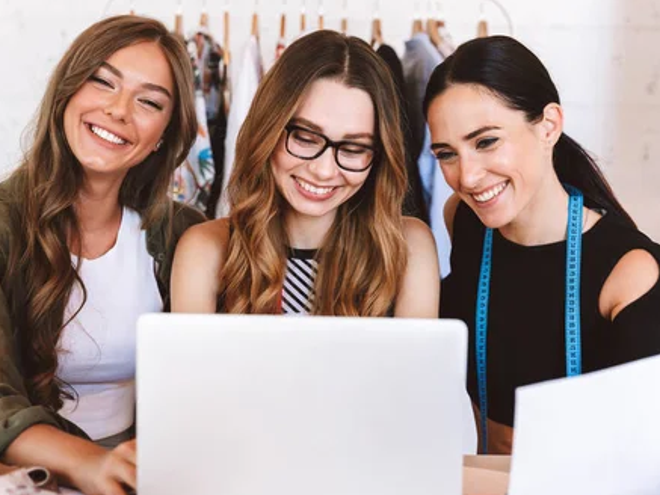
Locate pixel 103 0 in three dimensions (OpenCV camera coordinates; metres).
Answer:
(-0.68, -0.74, 2.81)

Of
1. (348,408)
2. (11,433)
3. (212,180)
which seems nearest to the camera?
(348,408)

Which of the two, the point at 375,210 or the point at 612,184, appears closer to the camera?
the point at 375,210

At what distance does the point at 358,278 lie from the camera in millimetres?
1695

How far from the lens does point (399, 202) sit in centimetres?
170

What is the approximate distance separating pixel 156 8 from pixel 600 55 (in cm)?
135

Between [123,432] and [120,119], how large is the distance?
58cm

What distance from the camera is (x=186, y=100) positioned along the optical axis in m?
1.80

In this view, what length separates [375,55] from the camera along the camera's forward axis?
5.46 ft

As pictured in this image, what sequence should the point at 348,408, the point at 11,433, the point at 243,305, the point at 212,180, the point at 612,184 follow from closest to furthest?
1. the point at 348,408
2. the point at 11,433
3. the point at 243,305
4. the point at 212,180
5. the point at 612,184

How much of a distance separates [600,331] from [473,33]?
143cm

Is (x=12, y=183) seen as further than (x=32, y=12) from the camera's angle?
No

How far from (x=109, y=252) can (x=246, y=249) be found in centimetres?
28

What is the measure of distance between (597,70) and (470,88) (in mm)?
1379

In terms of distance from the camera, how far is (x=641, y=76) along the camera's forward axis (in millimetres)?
2863

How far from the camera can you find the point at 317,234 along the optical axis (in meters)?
1.77

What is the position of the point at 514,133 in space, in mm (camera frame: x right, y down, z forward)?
(323, -200, 1646)

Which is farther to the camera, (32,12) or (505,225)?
(32,12)

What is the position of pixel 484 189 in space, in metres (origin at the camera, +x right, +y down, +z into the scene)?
(0.27, -0.10, 1.67)

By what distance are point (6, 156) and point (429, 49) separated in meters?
1.32

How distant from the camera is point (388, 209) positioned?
1700 mm

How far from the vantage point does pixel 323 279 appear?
1717 millimetres

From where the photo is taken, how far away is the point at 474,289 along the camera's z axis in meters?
1.81
